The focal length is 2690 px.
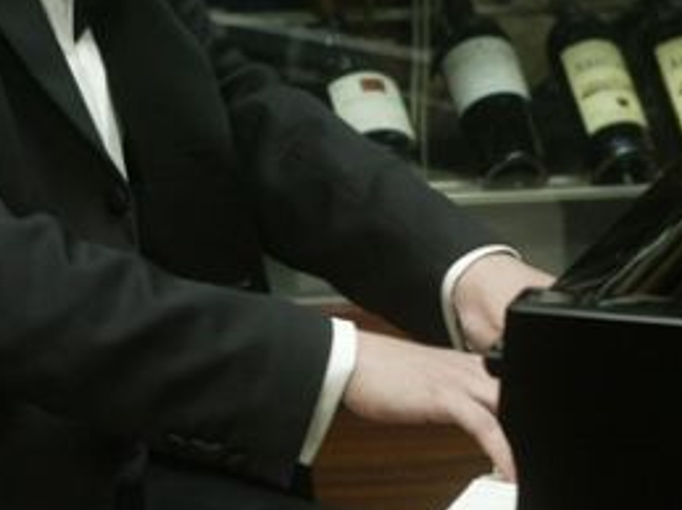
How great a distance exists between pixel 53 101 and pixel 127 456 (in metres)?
0.28

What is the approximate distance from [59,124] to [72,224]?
8 cm

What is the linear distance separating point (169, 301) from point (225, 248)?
17.6 inches

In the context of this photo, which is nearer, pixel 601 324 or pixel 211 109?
pixel 601 324

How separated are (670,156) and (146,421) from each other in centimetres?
217

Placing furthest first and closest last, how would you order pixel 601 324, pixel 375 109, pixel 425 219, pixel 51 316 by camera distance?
1. pixel 375 109
2. pixel 425 219
3. pixel 51 316
4. pixel 601 324

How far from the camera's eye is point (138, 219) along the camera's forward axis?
2.23 m

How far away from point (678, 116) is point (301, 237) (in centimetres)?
167

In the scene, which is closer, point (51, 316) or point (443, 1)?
point (51, 316)

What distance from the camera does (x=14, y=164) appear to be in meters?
1.99

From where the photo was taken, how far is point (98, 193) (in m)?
2.08

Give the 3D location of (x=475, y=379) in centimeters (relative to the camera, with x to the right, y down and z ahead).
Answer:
(9, 8, 175)

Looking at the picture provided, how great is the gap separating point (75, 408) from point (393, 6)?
2.15 meters

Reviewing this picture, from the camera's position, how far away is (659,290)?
1.52m

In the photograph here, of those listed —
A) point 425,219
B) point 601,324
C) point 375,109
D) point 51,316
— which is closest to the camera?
point 601,324

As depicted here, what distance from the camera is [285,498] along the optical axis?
7.66ft

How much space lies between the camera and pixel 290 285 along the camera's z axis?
386 centimetres

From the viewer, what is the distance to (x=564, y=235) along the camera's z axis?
12.8 ft

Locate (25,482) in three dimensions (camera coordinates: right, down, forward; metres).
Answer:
(-0.23, 0.16, 1.98)

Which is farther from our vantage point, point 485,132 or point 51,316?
point 485,132

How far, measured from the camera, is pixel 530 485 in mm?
1436

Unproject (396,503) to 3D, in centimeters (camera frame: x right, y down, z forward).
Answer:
(8, 35, 383)

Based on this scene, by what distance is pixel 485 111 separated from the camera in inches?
152
